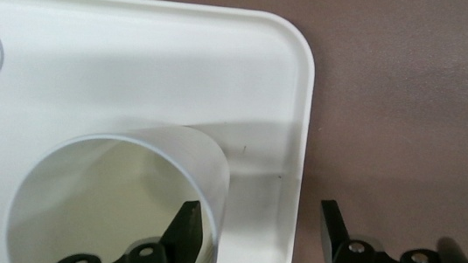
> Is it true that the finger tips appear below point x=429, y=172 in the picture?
Yes.
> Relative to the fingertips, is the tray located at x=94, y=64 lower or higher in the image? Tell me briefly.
In the image, the tray located at x=94, y=64 appears higher than the fingertips.
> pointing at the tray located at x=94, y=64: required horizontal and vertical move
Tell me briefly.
100 millimetres to the left and 72 millimetres up, roughly.
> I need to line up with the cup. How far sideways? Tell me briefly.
79 millimetres to the left, roughly.
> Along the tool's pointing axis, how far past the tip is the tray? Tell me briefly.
About 45 millimetres along the axis.
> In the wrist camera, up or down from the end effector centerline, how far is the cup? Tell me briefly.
Looks like 8 millimetres up.
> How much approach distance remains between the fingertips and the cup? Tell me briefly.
9 millimetres forward.
